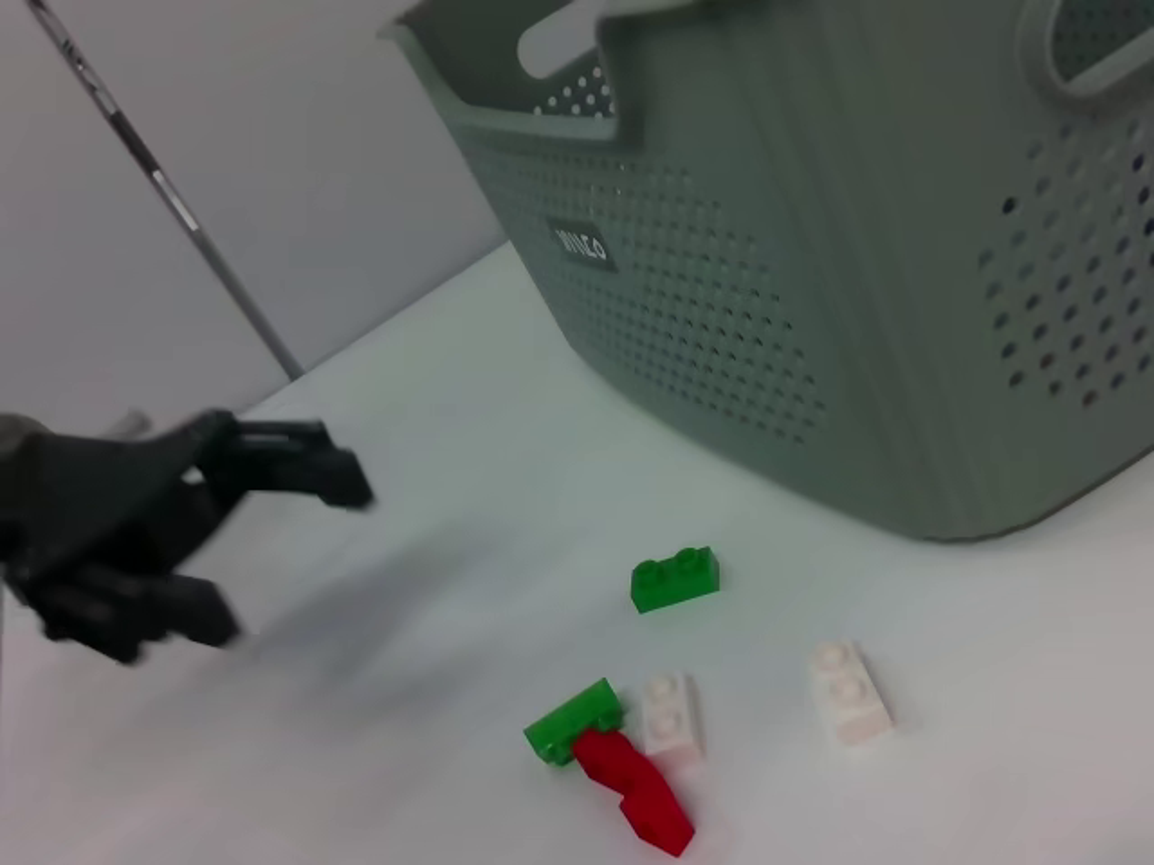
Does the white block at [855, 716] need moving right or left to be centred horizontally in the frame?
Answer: left
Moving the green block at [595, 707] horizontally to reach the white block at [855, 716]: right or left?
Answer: right
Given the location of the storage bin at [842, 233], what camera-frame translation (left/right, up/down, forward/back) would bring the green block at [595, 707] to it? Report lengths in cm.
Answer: right by 6.5 centimeters, up by 14.1 centimeters, back by 6.5 centimeters
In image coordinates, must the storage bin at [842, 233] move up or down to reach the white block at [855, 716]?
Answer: down
